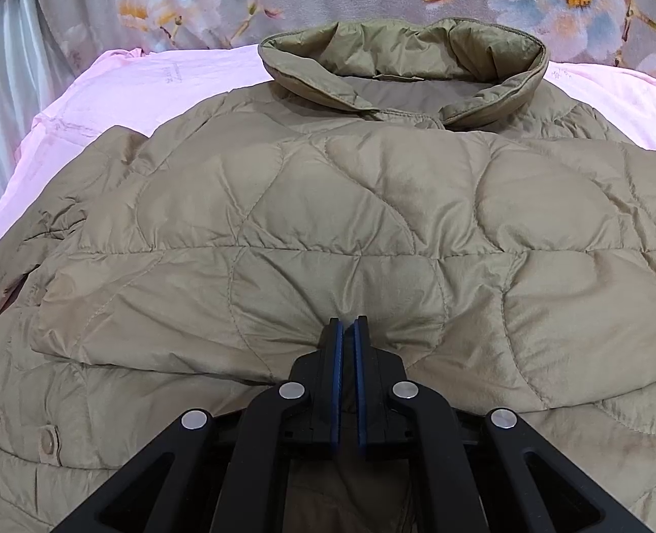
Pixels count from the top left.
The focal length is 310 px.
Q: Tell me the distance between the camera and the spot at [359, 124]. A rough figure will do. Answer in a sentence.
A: It's roughly 7 inches from the lens.
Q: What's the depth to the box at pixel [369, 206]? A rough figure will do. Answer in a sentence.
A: The camera can't see the box from here.
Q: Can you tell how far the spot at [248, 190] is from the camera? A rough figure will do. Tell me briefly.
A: Approximately 6 inches.
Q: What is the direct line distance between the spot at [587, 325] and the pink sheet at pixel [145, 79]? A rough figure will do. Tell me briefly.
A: About 22 inches.
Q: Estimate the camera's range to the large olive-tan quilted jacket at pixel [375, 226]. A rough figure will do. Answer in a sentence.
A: The camera is 5 inches from the large olive-tan quilted jacket at pixel [375, 226].
